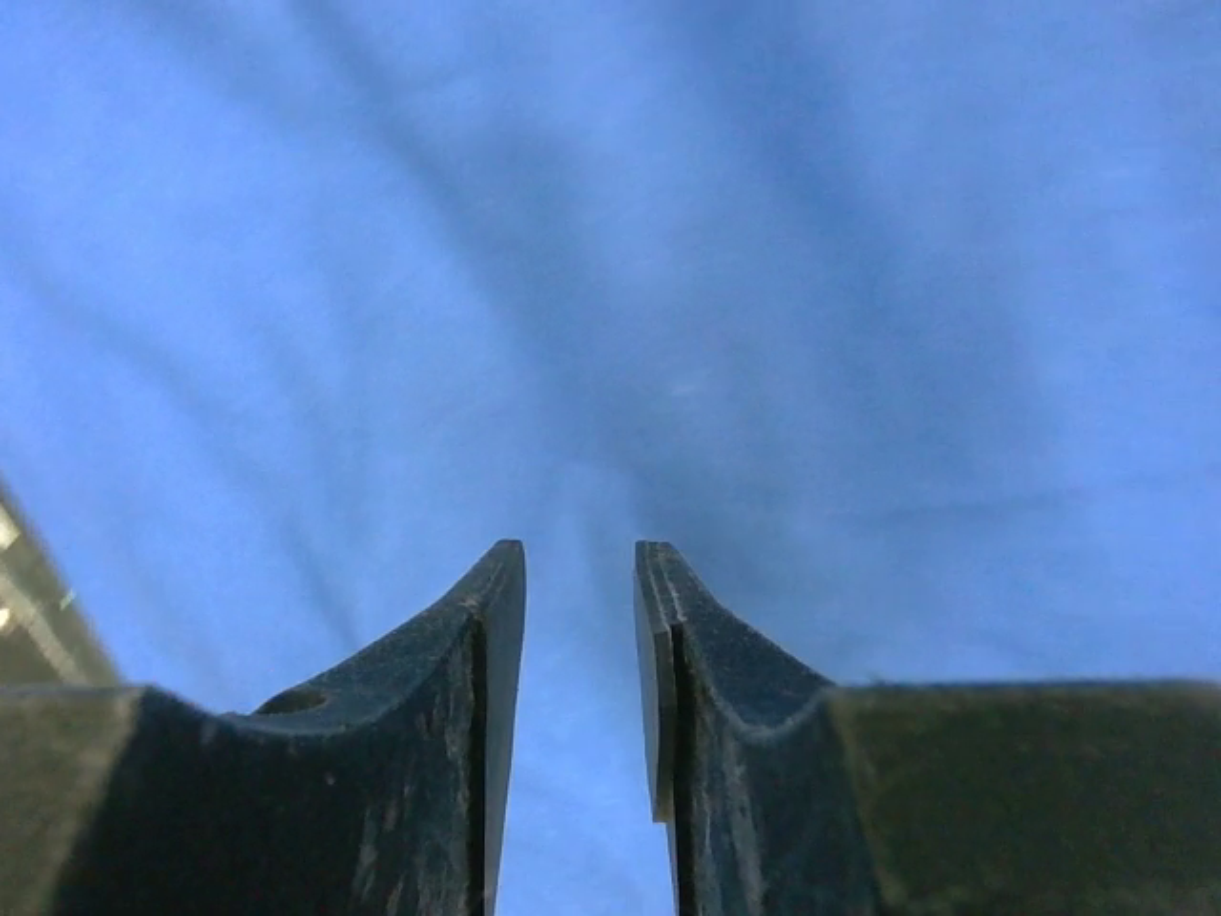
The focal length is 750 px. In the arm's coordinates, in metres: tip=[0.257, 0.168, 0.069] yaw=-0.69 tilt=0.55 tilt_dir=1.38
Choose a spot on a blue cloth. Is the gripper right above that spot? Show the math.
Blue cloth: at (828, 296)
Where the gripper would land: (639, 459)
Offset right in the picture ≈ 0.043 m
Offset up in the picture ≈ 0.044 m
Picture right, in the arm's axes = (cos(yaw), sin(yaw)) = (cos(-0.69), sin(-0.69)) = (0.771, -0.637)
Picture up, in the arm's axes = (-sin(yaw), cos(yaw)) = (0.637, 0.771)
Move = offset right · picture right + offset up · picture up = 0.043 · (0.771, -0.637) + 0.044 · (0.637, 0.771) = (0.061, 0.007) m
Goal = tip + move = (0.257, 0.168) + (0.061, 0.007) = (0.318, 0.175) m
Distance to move = √(0.061² + 0.007²) = 0.061 m
Lined up (within 0.02 m)? 0.061 ≥ 0.02, so no
